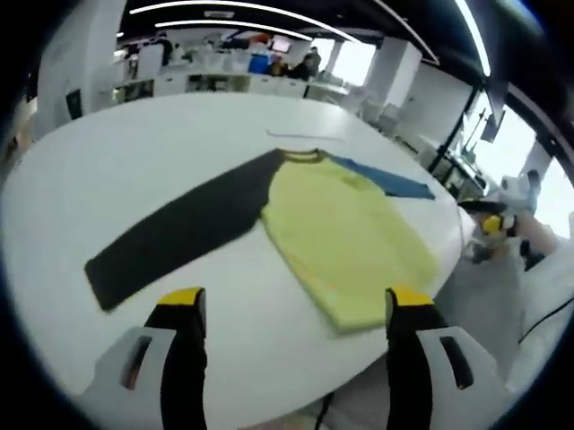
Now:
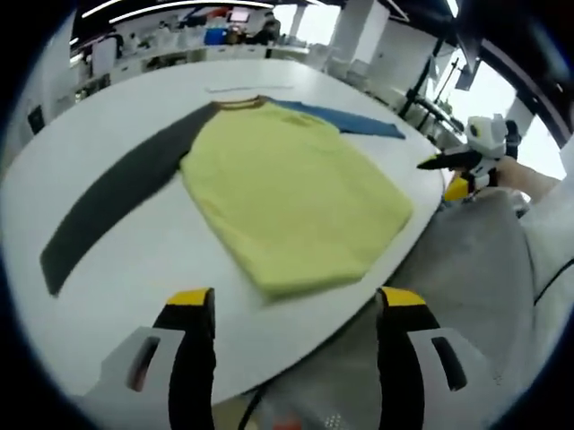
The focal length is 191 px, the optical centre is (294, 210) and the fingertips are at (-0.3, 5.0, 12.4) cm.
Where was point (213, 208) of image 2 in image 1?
[295, 260]
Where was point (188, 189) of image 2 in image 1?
[272, 239]
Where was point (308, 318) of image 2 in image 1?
[361, 347]
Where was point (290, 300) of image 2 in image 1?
[353, 334]
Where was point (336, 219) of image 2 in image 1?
[383, 275]
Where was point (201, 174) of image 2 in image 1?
[280, 225]
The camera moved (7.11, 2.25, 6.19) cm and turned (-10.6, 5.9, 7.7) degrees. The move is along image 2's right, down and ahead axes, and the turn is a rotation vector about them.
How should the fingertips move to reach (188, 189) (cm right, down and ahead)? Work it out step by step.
In image 1: (272, 239)
Lens distortion: too large to triangulate
Depth ≈ 20.6 cm
Right of the camera ≈ -12.9 cm
Down from the camera ≈ -2.5 cm
Offset = (right, down, depth) − fingertips = (-12.9, -2.5, 20.6) − (-0.3, 5.0, 12.4) = (-12.6, -7.5, 8.2) cm
Would closing now pinch that exact spot? no
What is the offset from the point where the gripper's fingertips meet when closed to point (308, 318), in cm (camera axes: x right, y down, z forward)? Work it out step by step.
In image 1: (361, 347)
Lens distortion: too large to triangulate
Depth ≈ 15.2 cm
Right of the camera ≈ 1.2 cm
Down from the camera ≈ 9.8 cm
Offset = (right, down, depth) − fingertips = (1.2, 9.8, 15.2) − (-0.3, 5.0, 12.4) = (1.5, 4.8, 2.8) cm
Would closing now pinch that exact spot? no
